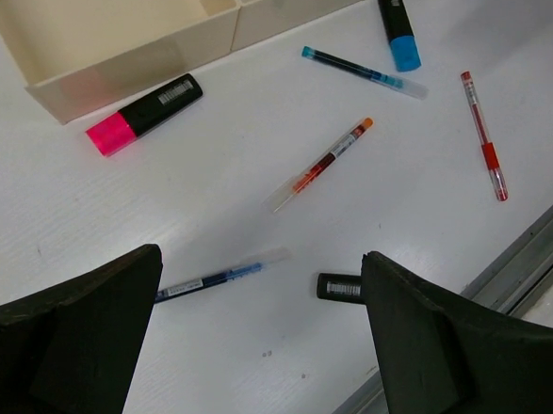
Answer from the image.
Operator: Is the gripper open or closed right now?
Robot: The gripper is open.
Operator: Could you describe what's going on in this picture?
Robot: A dark gripper reaches over a white surface scattered with pens and highlighter-style markers in several colors. Part of a pale, open box sits at the upper left, and a grey metal rail runs along the lower right.
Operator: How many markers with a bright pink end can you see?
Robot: Just one.
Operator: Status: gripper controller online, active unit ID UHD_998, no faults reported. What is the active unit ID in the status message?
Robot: UHD_998
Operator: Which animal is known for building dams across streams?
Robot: The beaver.
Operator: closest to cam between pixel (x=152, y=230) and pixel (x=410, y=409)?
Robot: Pixel (x=410, y=409), by the look of it.
